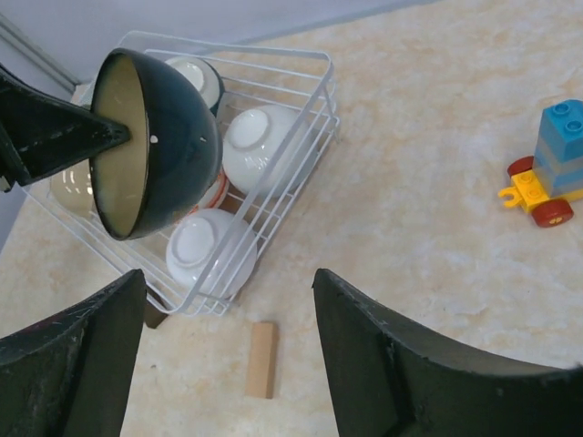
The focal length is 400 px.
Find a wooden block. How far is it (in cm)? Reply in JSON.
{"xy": [262, 363], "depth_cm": 40.8}
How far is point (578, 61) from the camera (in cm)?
38.7
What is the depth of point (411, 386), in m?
0.069
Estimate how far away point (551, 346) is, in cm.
31.1
